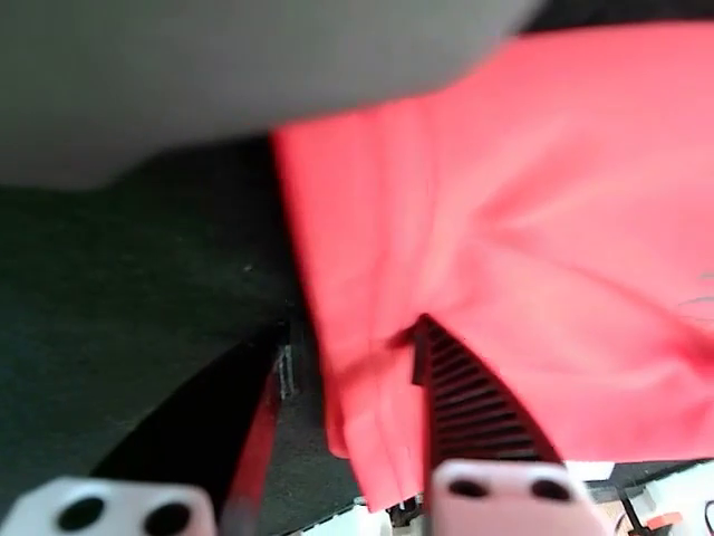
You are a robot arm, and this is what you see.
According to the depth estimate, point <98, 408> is 13.2 cm from the camera.
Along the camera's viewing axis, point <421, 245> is 11.0 cm out.
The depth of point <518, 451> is 8.5 cm.
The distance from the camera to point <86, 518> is 6.9 cm.
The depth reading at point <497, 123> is 10.0 cm.
